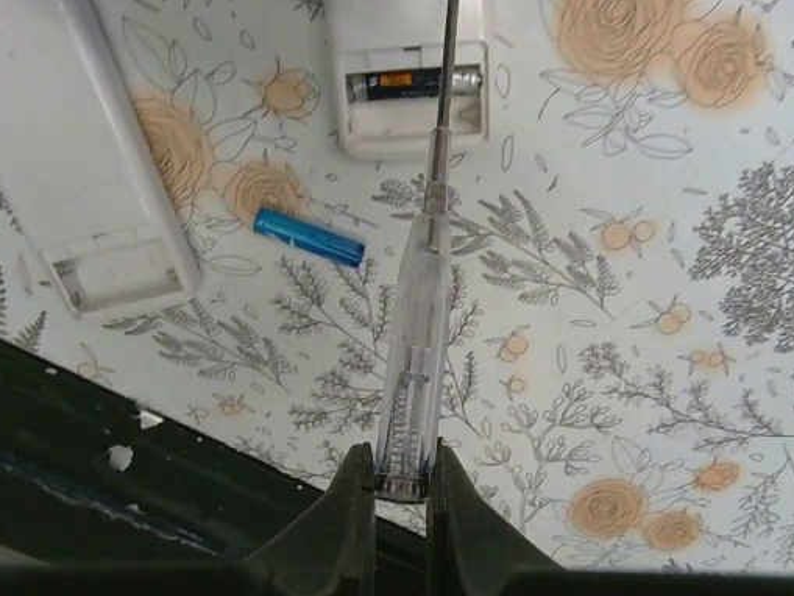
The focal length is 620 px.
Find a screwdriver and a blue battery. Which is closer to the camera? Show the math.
Screwdriver: at (420, 334), depth ≈ 12.9 cm
Blue battery: at (306, 236), depth ≈ 23.4 cm
Depths: 12.9 < 23.4
Closer to the camera: screwdriver
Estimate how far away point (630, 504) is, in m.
0.312
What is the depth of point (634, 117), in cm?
22.2
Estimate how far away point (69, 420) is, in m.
0.288
